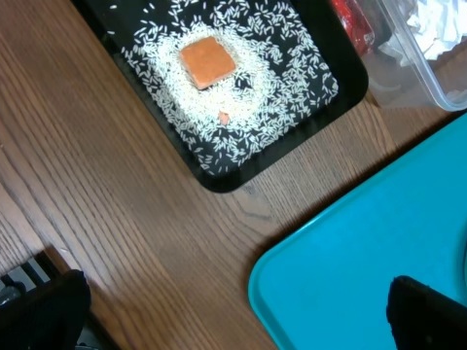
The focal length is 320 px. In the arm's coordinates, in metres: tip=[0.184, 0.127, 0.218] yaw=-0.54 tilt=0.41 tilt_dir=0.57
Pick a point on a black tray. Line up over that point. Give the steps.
Black tray: pixel (214, 175)
Going straight down, the gripper lands at: (195, 188)
Gap right in the picture ≈ 0.019 m
Gap up in the picture ≈ 0.014 m
Picture right, in the arm's axes = (cos(yaw), sin(yaw)) = (cos(-0.54), sin(-0.54)) = (0.858, -0.514)
Picture up, in the arm's axes = (-sin(yaw), cos(yaw)) = (0.514, 0.858)
Move = gap right * picture right + gap up * picture up = 0.019 * (0.858, -0.514) + 0.014 * (0.514, 0.858) = (0.023, 0.002) m
Target = tip + move = (0.184, 0.127) + (0.023, 0.002) = (0.207, 0.129) m
Length of the move = sqrt(0.023^2 + 0.002^2) = 0.023 m
Lined up before the move (within 0.02 m)? 0.023 >= 0.02, so no
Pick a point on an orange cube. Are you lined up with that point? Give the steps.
Orange cube: pixel (209, 59)
Going straight down, the gripper lands at: (195, 188)
Gap right in the picture ≈ 0.010 m
Gap up in the picture ≈ 0.119 m
Picture right, in the arm's axes = (cos(yaw), sin(yaw)) = (cos(-0.54), sin(-0.54)) = (0.858, -0.514)
Picture up, in the arm's axes = (-sin(yaw), cos(yaw)) = (0.514, 0.858)
Move = gap right * picture right + gap up * picture up = 0.010 * (0.858, -0.514) + 0.119 * (0.514, 0.858) = (0.070, 0.097) m
Target = tip + move = (0.184, 0.127) + (0.070, 0.097) = (0.254, 0.224) m
Length of the move = sqrt(0.070^2 + 0.097^2) = 0.120 m
Lined up (within 0.02 m)? 0.120 >= 0.02, so no
